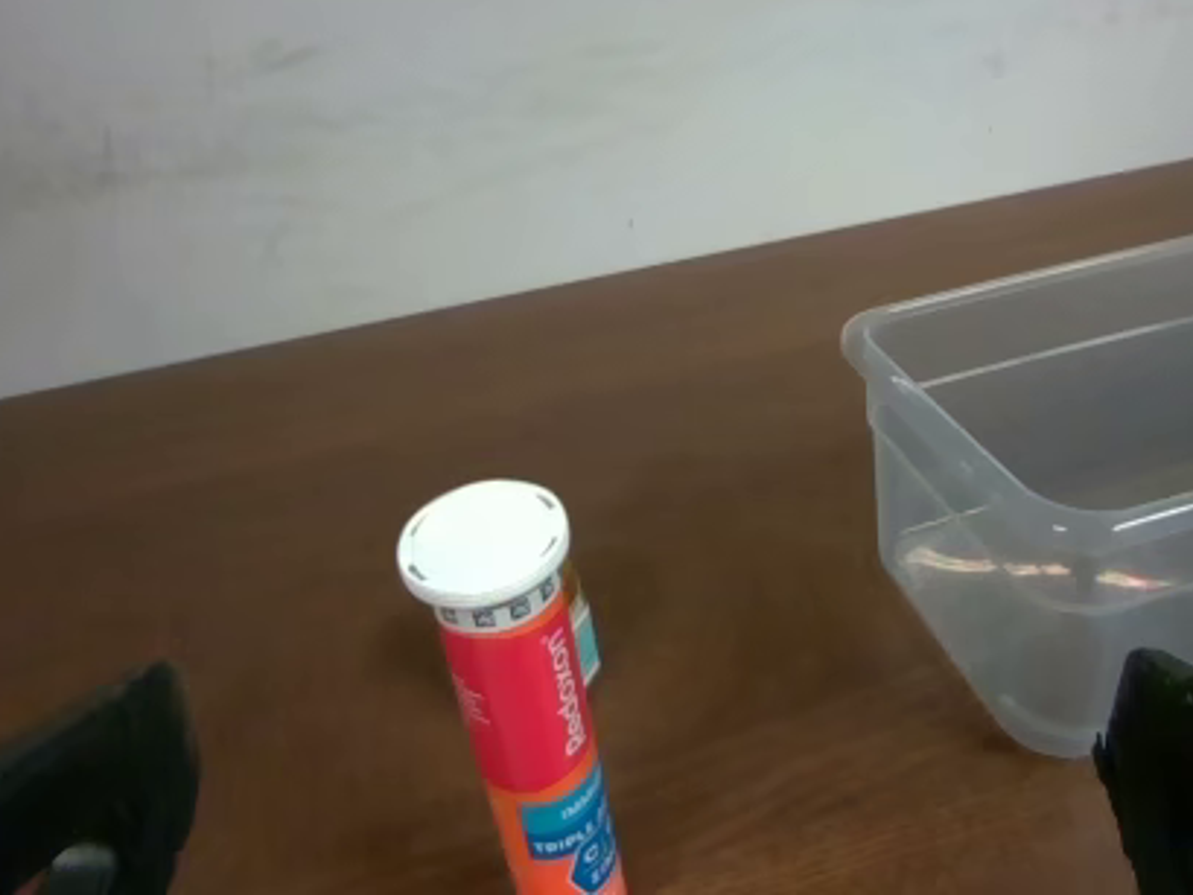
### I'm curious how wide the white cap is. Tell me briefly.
Maybe 3cm.

